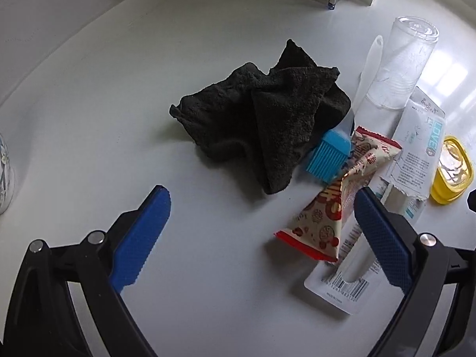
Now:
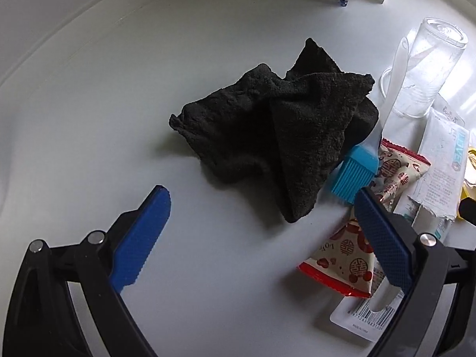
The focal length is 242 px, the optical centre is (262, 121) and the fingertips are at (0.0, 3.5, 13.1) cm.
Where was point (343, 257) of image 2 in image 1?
[314, 225]
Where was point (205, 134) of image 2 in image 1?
[200, 121]
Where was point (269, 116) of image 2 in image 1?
[252, 105]
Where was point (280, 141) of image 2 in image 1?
[260, 124]
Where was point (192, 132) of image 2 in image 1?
[189, 120]
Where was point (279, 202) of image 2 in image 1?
[260, 178]
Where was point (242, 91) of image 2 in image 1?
[231, 85]
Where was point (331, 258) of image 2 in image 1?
[304, 227]
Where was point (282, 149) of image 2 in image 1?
[261, 131]
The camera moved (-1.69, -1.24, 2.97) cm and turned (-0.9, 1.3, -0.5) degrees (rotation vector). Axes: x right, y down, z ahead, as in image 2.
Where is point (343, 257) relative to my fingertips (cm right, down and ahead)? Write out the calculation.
Same point in image 1: (314, 225)
Lens distortion: too large to triangulate
Depth by eye ~ 11.9 cm
Right of the camera ~ 4.7 cm
Down from the camera ~ 7.9 cm
Offset = (right, down, depth) - fingertips = (4.7, 7.9, 11.9) - (0.0, 3.5, 13.1) = (4.7, 4.4, -1.2) cm
Between the fingers? no
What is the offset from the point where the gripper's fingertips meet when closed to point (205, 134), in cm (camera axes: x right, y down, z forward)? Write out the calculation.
Same point in image 1: (200, 121)
Lens distortion: small
Without the rotation = (200, 121) rotated by (0.9, -1.3, 0.5) degrees = (194, 117)
Disparity in y = 117 - 134 = -17 px
Pixels from centre = 117 - 121 = -4 px
Depth = (focal length * move down - pixels from centre * move ahead) / disparity = (242 * (-1.24) - (-4) * 2.97) / (-17) = (-300.08 - (-11.88)) / (-17) = -288.2 / (-17) = 17.0 cm
Right of the camera = (x - centre x) * depth / focal length = (205 - 262) * 17.0 / 242 = -4.0 cm
Down from the camera = (y - centre y) * depth / focal length = (134 - 121) * 17.0 / 242 = 0.9 cm
Offset = (right, down, depth) - fingertips = (-4.0, 0.9, 17.0) - (0.0, 3.5, 13.1) = (-4.0, -2.6, 3.9) cm
Between the fingers? no
